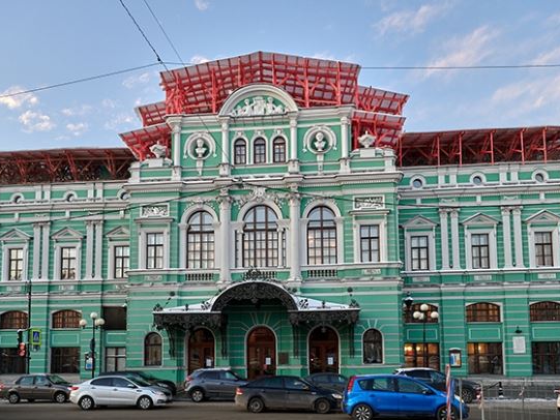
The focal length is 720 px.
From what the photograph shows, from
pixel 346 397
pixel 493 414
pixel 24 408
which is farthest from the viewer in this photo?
pixel 24 408

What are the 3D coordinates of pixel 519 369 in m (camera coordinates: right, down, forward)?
(13.26, 8.86, 39.83)

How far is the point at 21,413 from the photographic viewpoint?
2701 cm

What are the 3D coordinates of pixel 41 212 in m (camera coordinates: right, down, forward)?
(-15.01, 0.16, 45.20)

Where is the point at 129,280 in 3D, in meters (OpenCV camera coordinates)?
(-8.30, 3.92, 39.66)

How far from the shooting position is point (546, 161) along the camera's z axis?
136ft

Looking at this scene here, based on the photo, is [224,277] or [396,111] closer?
[224,277]

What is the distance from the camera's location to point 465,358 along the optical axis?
40.4 m

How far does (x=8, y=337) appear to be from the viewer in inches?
1752

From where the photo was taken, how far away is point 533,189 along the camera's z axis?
41240 millimetres

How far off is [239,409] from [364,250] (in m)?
12.8

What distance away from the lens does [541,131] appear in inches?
1738

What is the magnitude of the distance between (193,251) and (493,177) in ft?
58.9

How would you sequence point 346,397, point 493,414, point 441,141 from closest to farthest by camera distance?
1. point 493,414
2. point 346,397
3. point 441,141

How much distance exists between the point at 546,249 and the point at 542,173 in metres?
4.43

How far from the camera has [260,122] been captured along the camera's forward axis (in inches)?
1594

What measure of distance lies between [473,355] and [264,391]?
57.5 feet

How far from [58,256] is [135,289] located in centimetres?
822

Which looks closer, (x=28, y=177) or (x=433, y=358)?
(x=433, y=358)

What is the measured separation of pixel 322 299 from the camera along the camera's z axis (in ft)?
125

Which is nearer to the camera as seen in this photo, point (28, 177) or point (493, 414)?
point (493, 414)

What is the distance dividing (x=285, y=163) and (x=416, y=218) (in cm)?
869

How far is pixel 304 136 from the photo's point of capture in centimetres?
4010
